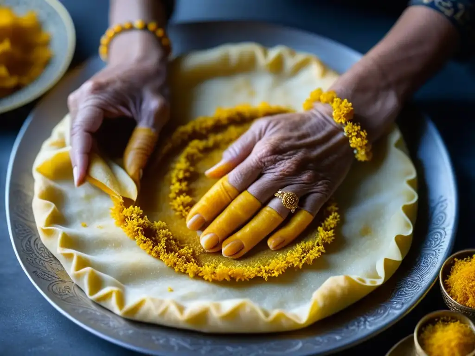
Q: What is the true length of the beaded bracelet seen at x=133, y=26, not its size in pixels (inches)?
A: ~2.7 in
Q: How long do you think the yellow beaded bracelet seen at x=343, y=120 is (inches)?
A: ~3.2 in
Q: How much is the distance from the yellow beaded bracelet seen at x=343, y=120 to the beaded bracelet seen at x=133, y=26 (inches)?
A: ~9.8 in
